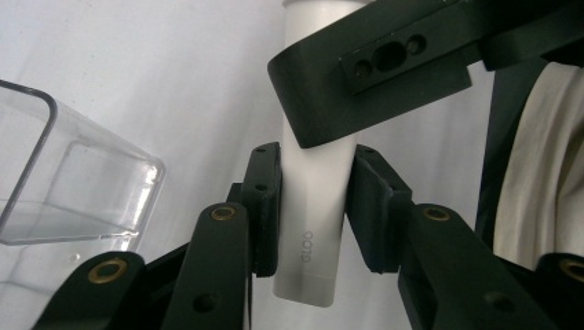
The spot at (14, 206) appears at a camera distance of 8 centimetres.
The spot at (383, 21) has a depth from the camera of 6 centimetres.
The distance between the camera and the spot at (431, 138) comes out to 18 centimetres.
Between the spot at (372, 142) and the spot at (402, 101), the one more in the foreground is the spot at (402, 101).
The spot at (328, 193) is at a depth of 9 centimetres.
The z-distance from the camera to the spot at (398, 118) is 19 centimetres.
